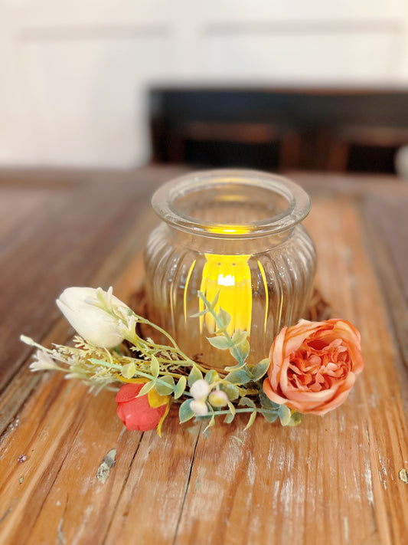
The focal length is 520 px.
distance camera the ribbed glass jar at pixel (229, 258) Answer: 327 mm
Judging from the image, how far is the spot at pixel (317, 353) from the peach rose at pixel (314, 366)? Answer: 10 mm
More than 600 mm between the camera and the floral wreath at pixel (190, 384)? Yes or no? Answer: No
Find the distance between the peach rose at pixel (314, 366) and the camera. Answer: 286 mm
